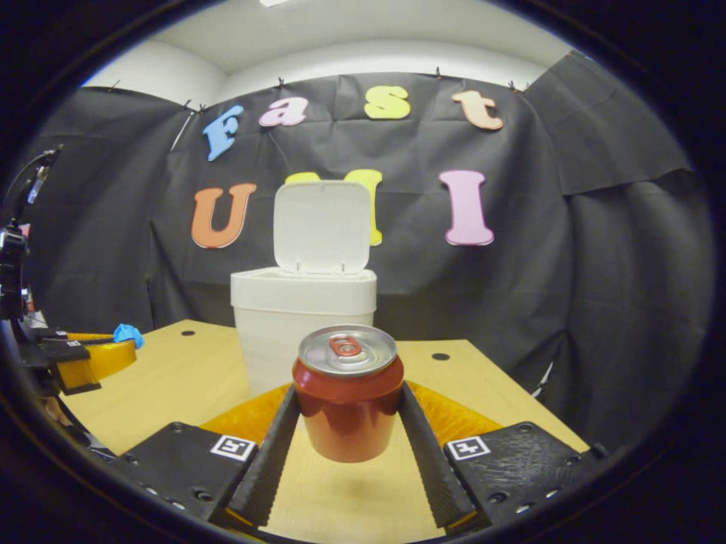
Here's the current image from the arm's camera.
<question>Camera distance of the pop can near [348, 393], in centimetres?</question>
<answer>9.9cm</answer>
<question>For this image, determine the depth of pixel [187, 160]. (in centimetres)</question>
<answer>83.1cm</answer>
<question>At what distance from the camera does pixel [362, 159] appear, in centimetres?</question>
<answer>79.1cm</answer>
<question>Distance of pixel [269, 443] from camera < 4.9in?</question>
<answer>yes</answer>
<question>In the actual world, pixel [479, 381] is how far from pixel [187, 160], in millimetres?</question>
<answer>1532mm</answer>
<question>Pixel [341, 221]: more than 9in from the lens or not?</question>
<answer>yes</answer>
